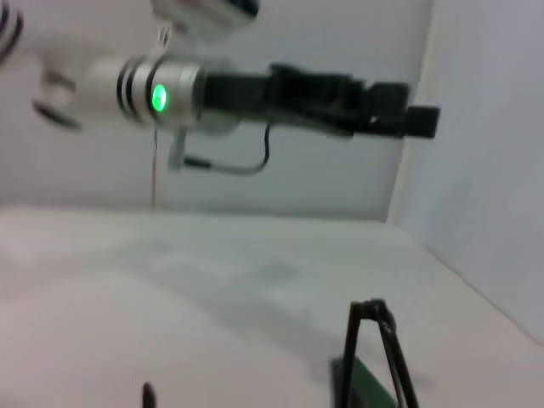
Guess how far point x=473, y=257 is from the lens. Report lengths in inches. Maybe 24.2 inches.
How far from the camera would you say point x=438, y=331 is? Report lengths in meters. Roughly 0.502 meters.
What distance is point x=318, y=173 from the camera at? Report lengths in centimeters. Looks like 78.0 centimeters.
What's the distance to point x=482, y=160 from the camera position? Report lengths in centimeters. It's 61.5 centimeters away.
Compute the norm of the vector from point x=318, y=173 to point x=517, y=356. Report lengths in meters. Around 0.384 meters.
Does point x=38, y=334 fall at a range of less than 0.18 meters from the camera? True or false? False.
